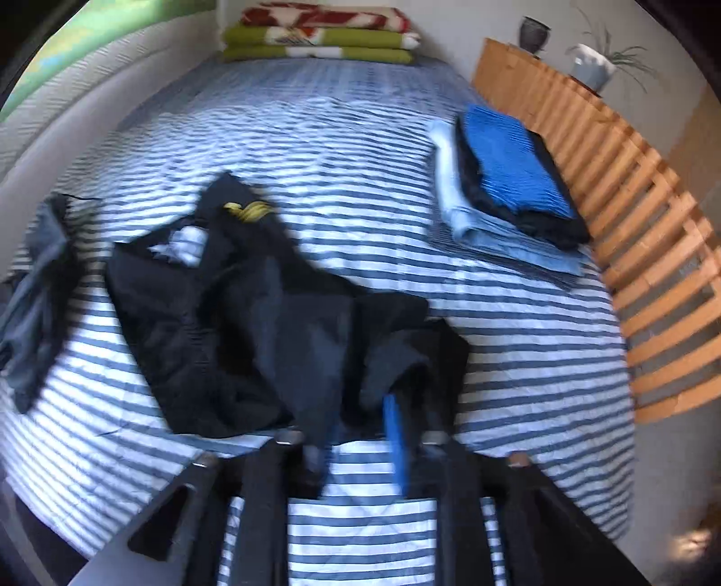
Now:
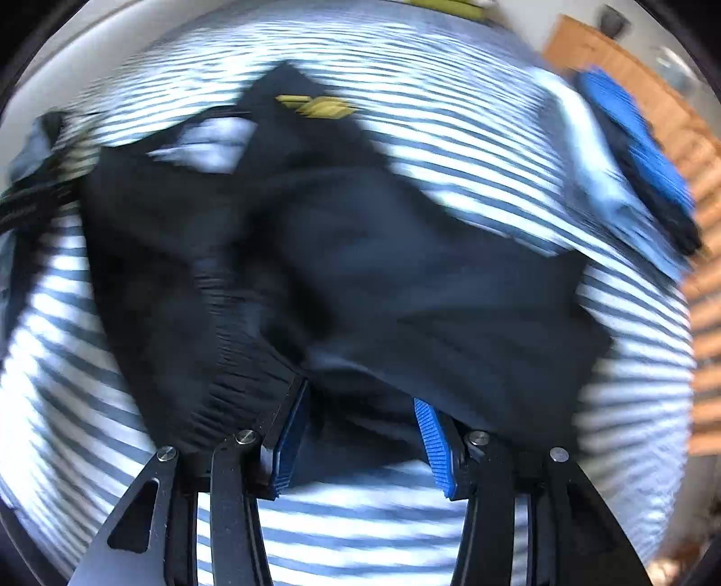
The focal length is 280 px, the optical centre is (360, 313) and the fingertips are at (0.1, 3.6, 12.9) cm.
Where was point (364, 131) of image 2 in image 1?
[279, 226]
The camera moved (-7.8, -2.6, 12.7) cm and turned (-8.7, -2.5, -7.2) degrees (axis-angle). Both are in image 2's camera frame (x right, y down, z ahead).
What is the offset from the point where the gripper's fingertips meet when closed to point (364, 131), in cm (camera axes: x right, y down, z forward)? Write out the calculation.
Match in image 1: (279, 226)
Lens distortion: too large to triangulate
Estimated depth ≈ 20.0 cm
Right of the camera ≈ 0.3 cm
Down from the camera ≈ -15.3 cm
From the fingertips = (right, down, depth) − fingertips = (0.3, -15.3, 20.0) − (0.1, 3.6, 12.9) = (0.2, -18.9, 7.1) cm
If I closed now, would that point be between the fingertips? no
